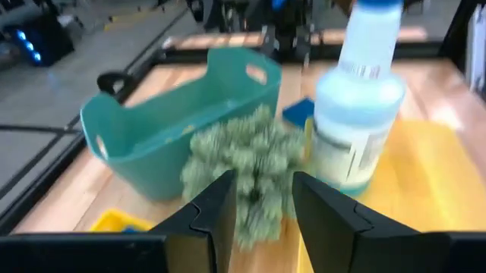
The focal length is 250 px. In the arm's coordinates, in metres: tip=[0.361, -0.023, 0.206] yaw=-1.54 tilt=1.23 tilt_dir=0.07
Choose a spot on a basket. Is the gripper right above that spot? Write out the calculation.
Basket: at (139, 136)
Where the gripper would land: below the image
Error right in the image ~ -0.226 m
Error up in the image ~ 0.277 m
Image right, in the arm's axes = (cos(yaw), sin(yaw)) = (cos(-1.54), sin(-1.54)) = (0.031, -1.000)
Image up, in the arm's axes = (-sin(yaw), cos(yaw)) = (1.000, 0.031)
Move = error right * image right + error up * image up = -0.226 * (0.031, -1.000) + 0.277 * (1.000, 0.031) = (0.270, 0.235) m
New position = tip + move = (0.361, -0.023) + (0.270, 0.235) = (0.631, 0.212) m
Length of the move = sqrt(0.270**2 + 0.235**2) = 0.358 m
Lined up (within 0.02 m)? 0.358 >= 0.02, so no
